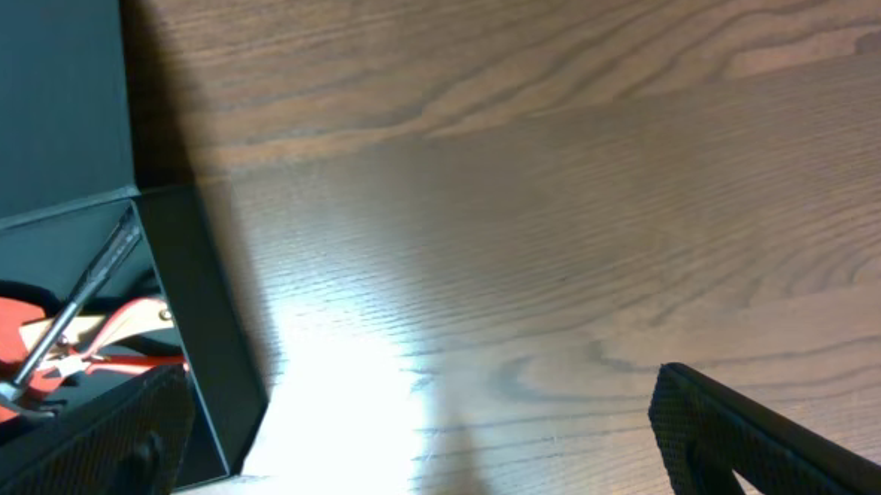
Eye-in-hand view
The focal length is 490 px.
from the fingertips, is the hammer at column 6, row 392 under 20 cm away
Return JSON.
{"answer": false}
